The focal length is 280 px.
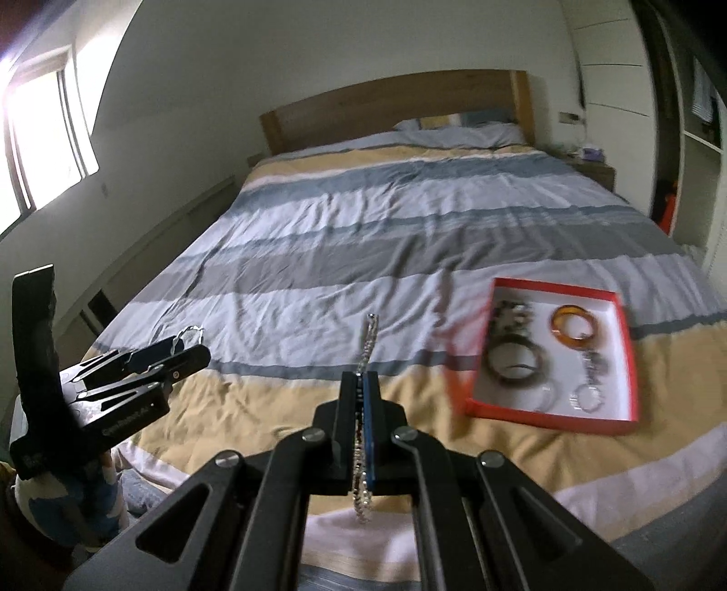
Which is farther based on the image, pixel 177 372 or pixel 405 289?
pixel 405 289

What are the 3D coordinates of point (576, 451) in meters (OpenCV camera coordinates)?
(0.221, 0.148, 0.190)

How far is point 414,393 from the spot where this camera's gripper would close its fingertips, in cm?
18.4

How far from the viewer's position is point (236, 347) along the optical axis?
44.1cm

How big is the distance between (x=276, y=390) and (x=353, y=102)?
71.16 inches

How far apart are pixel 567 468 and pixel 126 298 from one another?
1.774 m

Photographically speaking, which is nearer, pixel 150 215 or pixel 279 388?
pixel 279 388

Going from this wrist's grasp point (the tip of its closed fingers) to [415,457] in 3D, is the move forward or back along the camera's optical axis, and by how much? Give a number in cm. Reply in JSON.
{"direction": "back", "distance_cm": 6.0}

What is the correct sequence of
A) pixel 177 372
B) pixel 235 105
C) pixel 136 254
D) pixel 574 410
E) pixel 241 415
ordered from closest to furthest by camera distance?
pixel 177 372 → pixel 574 410 → pixel 241 415 → pixel 136 254 → pixel 235 105

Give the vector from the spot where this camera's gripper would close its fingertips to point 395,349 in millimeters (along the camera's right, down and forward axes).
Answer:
(47, 21, 236)

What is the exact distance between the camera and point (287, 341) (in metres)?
0.425

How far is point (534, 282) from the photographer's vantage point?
34.4 cm

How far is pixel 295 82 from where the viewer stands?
1435 millimetres

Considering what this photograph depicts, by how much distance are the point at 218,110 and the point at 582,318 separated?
2477 millimetres

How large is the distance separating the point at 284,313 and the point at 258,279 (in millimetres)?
168

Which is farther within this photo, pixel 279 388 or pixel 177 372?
pixel 279 388

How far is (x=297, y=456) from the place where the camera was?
0.222 feet

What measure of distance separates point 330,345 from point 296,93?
1.922m

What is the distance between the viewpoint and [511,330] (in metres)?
0.332

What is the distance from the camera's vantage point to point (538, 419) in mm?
220

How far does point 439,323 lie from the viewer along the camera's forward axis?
376mm

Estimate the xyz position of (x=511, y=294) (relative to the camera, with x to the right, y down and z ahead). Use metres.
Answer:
(0.225, -0.017, 0.371)

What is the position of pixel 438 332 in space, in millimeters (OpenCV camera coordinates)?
(106, 35, 362)

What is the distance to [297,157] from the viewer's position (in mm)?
1452

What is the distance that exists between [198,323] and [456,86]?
1.846 m

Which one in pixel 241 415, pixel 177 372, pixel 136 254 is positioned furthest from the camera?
pixel 136 254

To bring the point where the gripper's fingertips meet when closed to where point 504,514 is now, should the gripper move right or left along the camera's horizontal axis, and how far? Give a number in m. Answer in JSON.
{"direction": "right", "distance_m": 0.033}
